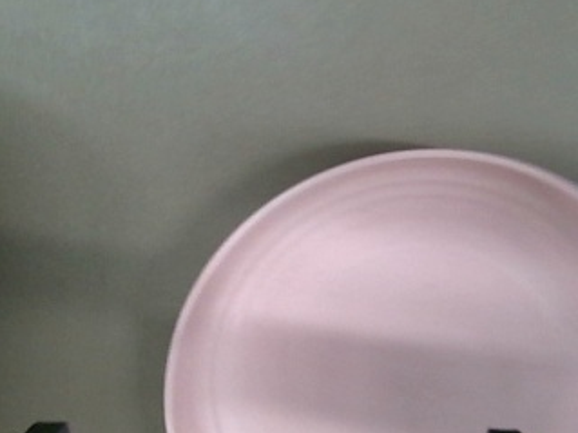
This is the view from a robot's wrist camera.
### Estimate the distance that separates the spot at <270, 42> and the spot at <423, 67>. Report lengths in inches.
Around 2 inches

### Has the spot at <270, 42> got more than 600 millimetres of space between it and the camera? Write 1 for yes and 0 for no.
0

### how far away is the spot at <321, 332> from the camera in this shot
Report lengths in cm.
Around 28 centimetres

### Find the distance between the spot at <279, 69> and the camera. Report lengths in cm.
Around 26 centimetres

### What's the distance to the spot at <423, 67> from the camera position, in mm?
Around 259 millimetres

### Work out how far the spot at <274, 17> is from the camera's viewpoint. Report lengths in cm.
Around 26 centimetres

